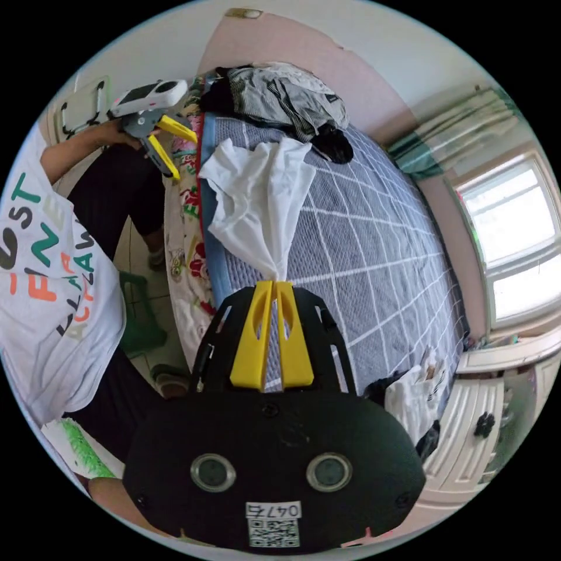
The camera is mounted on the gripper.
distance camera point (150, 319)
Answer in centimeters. 48.0
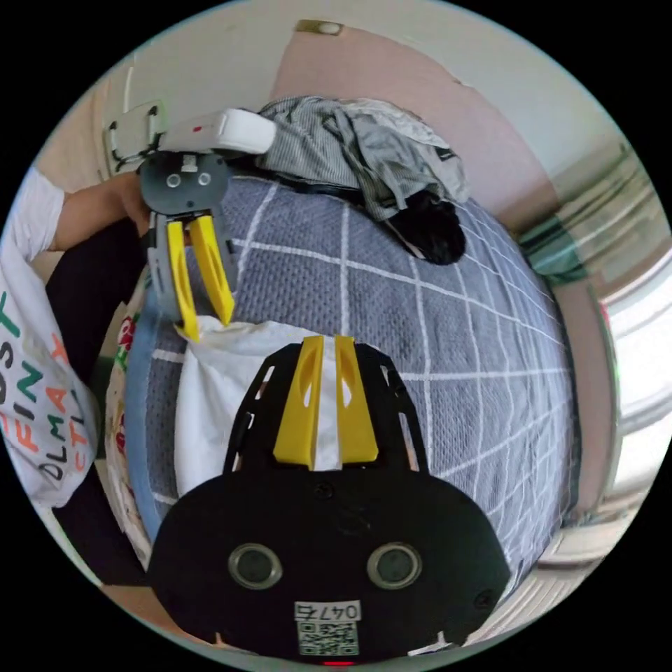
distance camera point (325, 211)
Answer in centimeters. 29.9
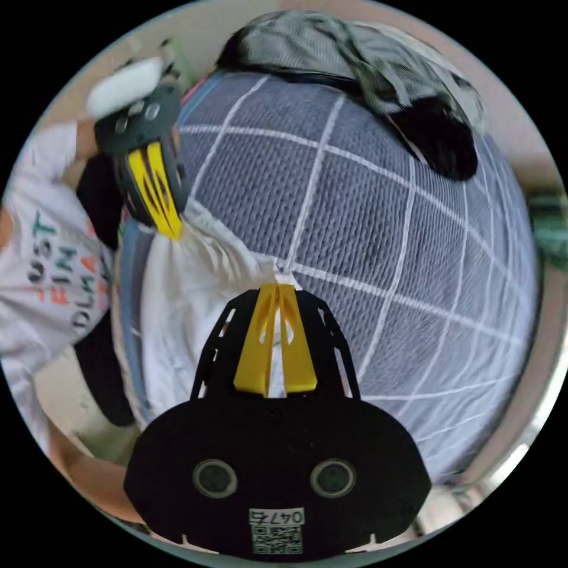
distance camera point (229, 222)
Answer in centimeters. 17.9
